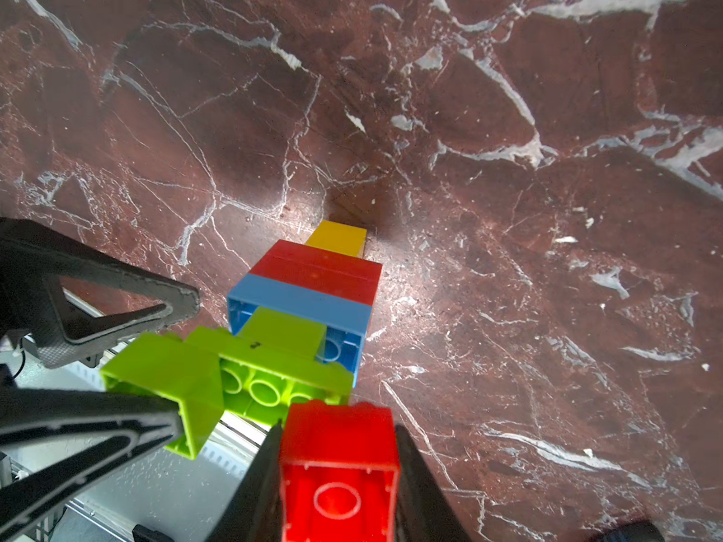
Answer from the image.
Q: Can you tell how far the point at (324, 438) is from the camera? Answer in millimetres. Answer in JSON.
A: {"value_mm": 83}
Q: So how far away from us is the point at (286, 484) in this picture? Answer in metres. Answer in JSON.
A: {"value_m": 0.079}
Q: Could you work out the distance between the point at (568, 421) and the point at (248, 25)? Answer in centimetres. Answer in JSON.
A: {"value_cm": 34.6}
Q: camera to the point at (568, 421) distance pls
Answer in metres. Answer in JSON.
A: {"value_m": 0.256}
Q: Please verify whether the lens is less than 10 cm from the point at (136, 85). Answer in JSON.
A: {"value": false}
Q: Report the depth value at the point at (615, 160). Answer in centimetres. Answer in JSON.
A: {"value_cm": 17.3}
